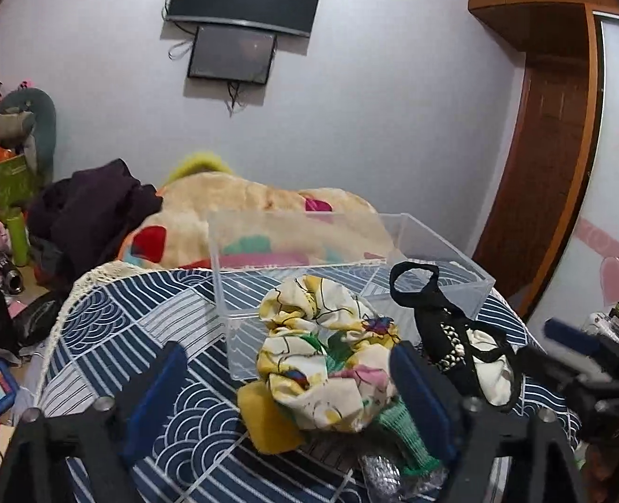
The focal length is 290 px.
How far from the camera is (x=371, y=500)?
0.12m

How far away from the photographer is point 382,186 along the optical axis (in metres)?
1.79

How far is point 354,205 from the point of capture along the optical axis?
35.97 inches

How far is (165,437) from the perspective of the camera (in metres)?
0.14

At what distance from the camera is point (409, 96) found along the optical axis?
1540 millimetres

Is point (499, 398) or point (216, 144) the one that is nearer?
point (499, 398)

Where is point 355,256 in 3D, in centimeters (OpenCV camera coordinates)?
(6.2, 0.6, 38.3)

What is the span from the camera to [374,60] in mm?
1383

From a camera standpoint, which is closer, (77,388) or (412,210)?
(77,388)

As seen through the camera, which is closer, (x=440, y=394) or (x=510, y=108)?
(x=440, y=394)

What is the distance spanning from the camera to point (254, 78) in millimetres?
1216

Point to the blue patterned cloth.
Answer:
(176, 321)

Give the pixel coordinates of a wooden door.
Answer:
(538,152)

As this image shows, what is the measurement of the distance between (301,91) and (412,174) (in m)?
0.90

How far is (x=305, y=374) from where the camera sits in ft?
0.40

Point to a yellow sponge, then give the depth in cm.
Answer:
(268, 417), 12.6 cm

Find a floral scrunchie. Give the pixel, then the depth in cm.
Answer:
(322, 368), 12.8 cm

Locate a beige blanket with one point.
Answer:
[261, 208]

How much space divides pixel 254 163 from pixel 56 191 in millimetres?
1065

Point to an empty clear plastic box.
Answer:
(336, 269)

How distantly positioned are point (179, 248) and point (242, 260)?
30.9 cm

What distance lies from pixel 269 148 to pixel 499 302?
1.39 metres

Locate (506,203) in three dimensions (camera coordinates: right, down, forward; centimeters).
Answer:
(159.5, -41.0, 191.4)
